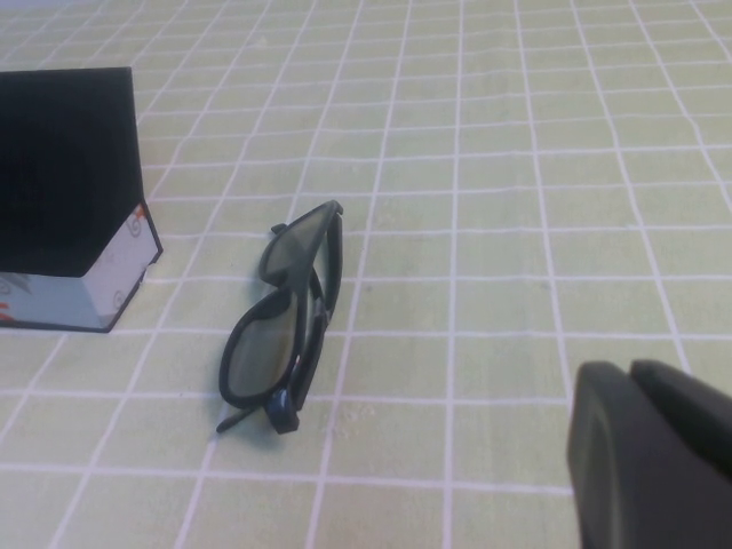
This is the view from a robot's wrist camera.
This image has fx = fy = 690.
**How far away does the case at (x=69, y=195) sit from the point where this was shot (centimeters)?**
Roughly 37.5 centimeters

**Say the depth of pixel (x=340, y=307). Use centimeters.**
Roughly 36.7 centimeters

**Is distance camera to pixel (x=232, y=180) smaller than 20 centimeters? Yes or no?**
No

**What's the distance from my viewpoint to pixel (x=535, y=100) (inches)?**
Roughly 20.6 inches

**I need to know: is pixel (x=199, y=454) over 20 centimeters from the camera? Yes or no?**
Yes

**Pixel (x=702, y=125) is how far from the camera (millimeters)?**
Roughly 471 millimeters

